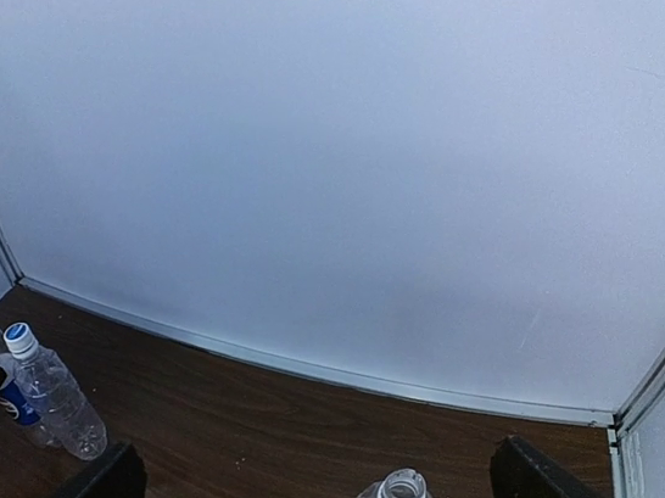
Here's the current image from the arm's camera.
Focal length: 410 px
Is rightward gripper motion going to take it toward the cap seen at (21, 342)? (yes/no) no
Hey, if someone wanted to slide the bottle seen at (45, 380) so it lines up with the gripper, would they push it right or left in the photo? right
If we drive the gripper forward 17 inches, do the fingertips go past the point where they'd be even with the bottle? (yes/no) yes
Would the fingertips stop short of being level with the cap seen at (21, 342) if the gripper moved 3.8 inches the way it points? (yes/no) yes
